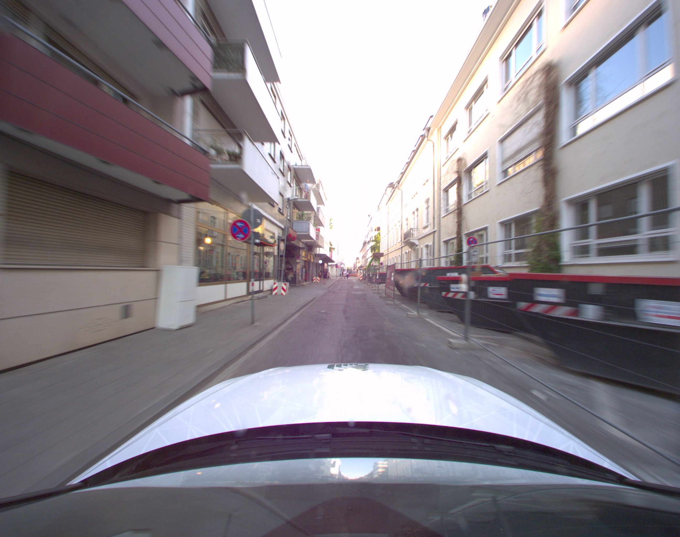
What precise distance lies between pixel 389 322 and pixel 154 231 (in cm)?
658

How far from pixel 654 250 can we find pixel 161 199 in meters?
11.9

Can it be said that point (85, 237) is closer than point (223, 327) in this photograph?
Yes

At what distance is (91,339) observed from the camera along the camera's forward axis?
14.7 ft

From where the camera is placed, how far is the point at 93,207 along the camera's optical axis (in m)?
4.78

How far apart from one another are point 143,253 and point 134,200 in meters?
1.28

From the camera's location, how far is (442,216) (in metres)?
19.5

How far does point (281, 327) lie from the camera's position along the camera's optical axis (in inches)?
291

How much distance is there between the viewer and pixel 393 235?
39.7 meters

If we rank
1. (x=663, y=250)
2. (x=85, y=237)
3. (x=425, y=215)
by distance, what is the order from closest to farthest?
(x=85, y=237) → (x=663, y=250) → (x=425, y=215)

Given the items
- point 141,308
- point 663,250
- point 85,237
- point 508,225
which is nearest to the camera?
point 85,237

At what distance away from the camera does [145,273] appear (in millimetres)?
5681

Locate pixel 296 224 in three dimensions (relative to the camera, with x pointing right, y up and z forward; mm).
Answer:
(-4029, 3504, 21112)

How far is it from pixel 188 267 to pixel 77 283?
2.03 meters

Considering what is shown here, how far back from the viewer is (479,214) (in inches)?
548

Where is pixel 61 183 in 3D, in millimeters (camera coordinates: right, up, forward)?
(-4533, 1321, 4068)

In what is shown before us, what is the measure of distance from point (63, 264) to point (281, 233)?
13399mm

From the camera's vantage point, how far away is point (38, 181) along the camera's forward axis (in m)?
3.97

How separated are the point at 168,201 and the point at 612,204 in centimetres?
1423

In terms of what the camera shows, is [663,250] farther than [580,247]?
No

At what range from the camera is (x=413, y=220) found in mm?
28205

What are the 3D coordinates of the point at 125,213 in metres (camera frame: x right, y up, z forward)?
(-4.74, 1.13, 5.50)

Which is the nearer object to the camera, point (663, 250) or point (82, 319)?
point (82, 319)
